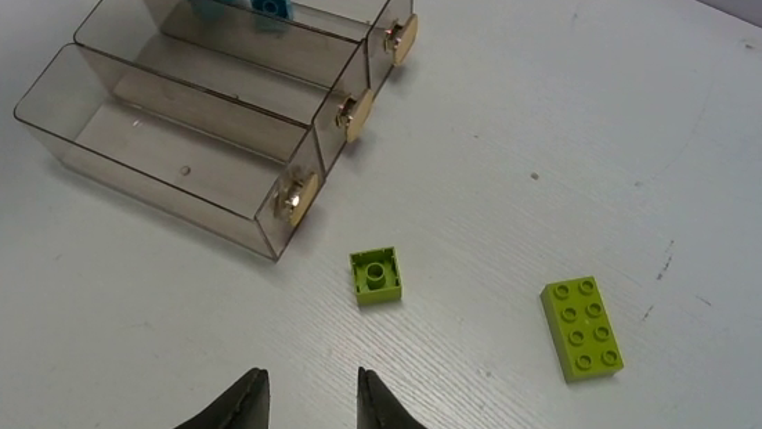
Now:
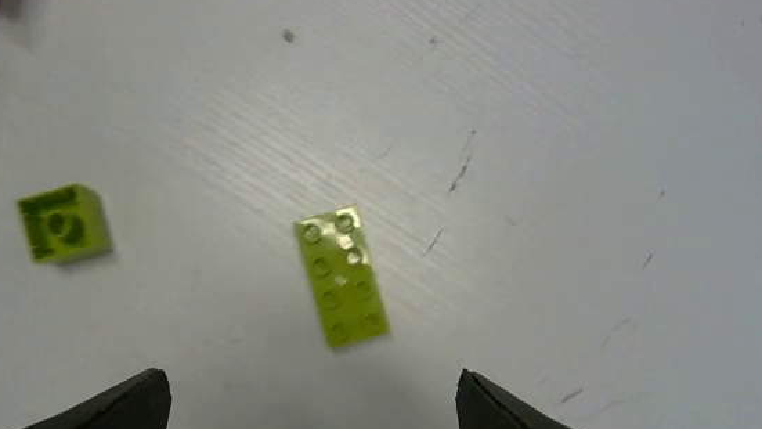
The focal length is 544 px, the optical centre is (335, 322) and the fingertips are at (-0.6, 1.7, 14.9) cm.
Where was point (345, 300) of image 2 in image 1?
[589, 339]
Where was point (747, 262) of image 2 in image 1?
out of view
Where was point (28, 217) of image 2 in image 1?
[355, 265]
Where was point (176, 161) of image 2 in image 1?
[451, 245]
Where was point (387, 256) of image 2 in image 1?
[615, 316]
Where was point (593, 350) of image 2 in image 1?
out of view
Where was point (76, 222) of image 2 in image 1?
[388, 272]
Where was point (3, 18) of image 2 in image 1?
[343, 156]
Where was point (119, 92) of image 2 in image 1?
[415, 201]
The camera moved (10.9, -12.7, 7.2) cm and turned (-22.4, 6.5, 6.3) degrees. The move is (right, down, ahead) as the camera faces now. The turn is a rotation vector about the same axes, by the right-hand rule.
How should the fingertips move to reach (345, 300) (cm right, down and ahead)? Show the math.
In image 1: (589, 339)
Lens distortion: small
With the camera's turn undone = (589, 339) rotated by (22.4, -6.5, -6.3) degrees = (521, 96)
Disparity in y = 96 - 300 = -204 px
Pixels from centre = 96 - 322 = -226 px
Depth = (focal length * move down - pixels from centre * move ahead) / disparity = (544 * (-12.7) - (-226) * 7.2) / (-204) = (-6908.8 - (-1627.2)) / (-204) = -5281.6 / (-204) = 25.9 cm
Right of the camera = (x - centre x) * depth / focal length = (345 - 335) * 25.9 / 544 = 0.5 cm
Down from the camera = (y - centre y) * depth / focal length = (300 - 322) * 25.9 / 544 = -1.0 cm
From the fingertips = (right, down, depth) - fingertips = (0.5, -1.0, 25.9) - (-0.6, 1.7, 14.9) = (1.1, -2.7, 11.0) cm
If I closed now, would that point be between the fingertips? no
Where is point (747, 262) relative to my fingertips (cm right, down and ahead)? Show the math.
In image 1: out of view, so can't triangulate
Estimated depth ≈ 27.4 cm
Right of the camera ≈ 21.1 cm
Down from the camera ≈ -3.1 cm
From the fingertips = (right, down, depth) - fingertips = (21.1, -3.1, 27.4) - (-0.6, 1.7, 14.9) = (21.7, -4.8, 12.5) cm
If I closed now, would that point be between the fingertips? no
